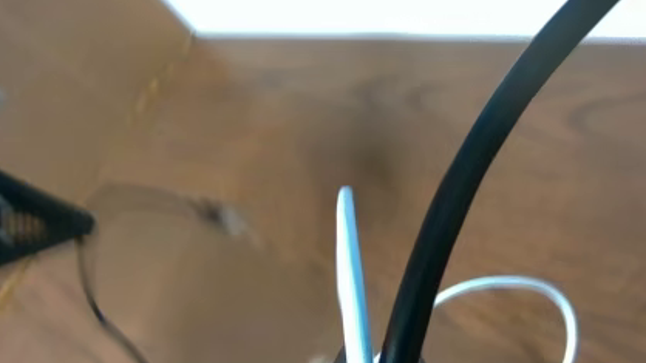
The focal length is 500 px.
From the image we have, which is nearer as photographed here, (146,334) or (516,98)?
(516,98)

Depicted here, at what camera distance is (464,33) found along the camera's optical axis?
2.099 ft

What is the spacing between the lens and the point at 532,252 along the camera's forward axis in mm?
446

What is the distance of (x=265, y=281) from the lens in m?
0.607

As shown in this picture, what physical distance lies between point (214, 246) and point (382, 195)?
253 mm

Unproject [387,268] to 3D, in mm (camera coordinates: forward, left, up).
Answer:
(523, -68, -92)

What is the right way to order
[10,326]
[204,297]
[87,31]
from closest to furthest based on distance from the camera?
[204,297]
[10,326]
[87,31]

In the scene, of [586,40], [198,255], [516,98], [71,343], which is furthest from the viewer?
[71,343]

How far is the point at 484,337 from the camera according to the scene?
0.429m

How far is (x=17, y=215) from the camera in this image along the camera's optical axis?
1.122 ft

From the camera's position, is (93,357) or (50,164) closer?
(93,357)

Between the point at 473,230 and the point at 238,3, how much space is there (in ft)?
1.958

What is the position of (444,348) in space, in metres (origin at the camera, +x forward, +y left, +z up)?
(0.444, -0.111, -0.153)

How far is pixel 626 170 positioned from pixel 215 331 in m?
0.482

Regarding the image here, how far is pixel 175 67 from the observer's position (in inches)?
41.23

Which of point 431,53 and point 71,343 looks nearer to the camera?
point 431,53

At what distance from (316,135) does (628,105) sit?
38.3 centimetres

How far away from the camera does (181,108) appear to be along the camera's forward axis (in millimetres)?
943

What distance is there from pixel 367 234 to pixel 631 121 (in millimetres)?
291

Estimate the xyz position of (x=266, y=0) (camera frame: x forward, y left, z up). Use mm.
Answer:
(822, 87, 285)

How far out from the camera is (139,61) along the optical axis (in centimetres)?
101.2

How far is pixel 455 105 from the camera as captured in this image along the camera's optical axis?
593 millimetres

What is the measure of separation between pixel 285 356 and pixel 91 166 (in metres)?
0.640
